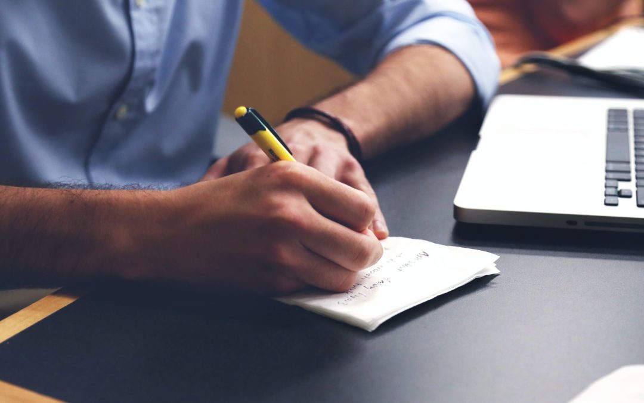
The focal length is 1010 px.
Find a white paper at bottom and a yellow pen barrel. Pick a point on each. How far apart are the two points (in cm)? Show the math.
White paper at bottom: at (399, 281), depth ≈ 65.2 cm
Yellow pen barrel: at (271, 146), depth ≈ 67.2 cm
Difference in the image plane ≈ 12.2 cm
Depth difference = 67.2 - 65.2 = 2.0 cm
Total distance = sqrt(difference in the image plane^2 + depth difference^2) = sqrt(12.2^2 + 2.0^2) = 12.4 cm
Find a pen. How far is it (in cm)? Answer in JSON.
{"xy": [263, 134], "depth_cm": 66.6}
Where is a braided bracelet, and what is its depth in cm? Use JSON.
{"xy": [330, 124], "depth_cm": 87.3}
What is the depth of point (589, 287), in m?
0.645
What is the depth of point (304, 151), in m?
0.813
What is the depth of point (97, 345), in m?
0.607
